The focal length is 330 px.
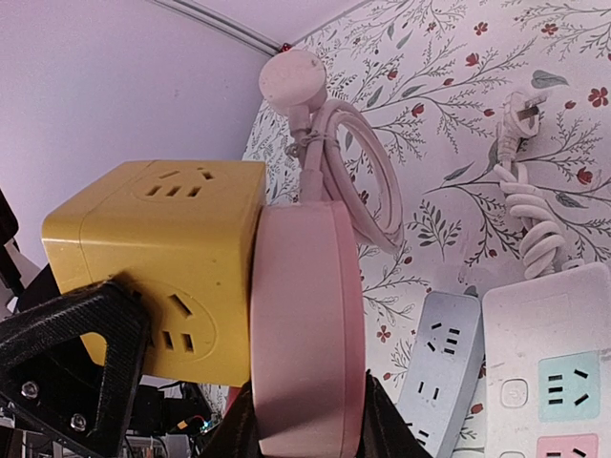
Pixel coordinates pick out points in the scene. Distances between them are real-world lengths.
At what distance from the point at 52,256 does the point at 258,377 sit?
64 mm

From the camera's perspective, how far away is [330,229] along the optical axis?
9.0cm

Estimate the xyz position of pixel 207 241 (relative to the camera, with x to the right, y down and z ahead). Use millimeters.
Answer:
(-23, 3, 72)

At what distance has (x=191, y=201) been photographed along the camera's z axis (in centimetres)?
8.3

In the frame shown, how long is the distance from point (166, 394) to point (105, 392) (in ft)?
2.292

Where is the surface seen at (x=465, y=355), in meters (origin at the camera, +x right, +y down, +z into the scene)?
(0.094, 0.076, 0.169)

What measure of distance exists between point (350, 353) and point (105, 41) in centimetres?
74.1

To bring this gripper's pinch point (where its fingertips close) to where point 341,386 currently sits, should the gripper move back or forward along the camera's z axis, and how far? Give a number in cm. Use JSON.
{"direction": "back", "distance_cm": 2.0}

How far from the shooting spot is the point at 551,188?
0.562ft

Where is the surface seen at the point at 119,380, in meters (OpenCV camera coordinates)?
(-0.055, 0.045, 0.078)

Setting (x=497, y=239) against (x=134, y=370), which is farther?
(x=497, y=239)

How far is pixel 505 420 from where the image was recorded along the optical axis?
132 millimetres

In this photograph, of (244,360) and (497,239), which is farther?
(497,239)

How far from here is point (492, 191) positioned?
20.9 centimetres

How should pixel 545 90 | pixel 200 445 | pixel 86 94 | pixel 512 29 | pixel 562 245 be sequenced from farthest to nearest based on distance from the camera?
pixel 86 94
pixel 200 445
pixel 512 29
pixel 545 90
pixel 562 245

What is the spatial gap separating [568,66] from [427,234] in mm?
179

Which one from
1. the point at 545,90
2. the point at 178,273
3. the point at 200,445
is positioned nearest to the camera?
the point at 178,273

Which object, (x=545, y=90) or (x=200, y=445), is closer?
(x=545, y=90)

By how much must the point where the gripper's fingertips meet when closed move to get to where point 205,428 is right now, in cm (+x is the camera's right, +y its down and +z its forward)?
(-17.3, 28.7, 36.6)

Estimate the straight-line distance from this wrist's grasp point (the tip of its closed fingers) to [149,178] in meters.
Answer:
0.086

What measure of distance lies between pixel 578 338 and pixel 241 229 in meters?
0.164

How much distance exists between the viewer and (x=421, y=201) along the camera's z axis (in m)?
0.263

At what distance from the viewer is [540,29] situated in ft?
0.613

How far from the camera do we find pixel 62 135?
0.500 m

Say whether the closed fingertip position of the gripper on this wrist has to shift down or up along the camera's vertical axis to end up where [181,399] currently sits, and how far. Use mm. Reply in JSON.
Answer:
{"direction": "down", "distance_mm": 253}

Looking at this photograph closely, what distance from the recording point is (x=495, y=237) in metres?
0.200

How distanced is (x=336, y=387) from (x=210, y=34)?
2.524 feet
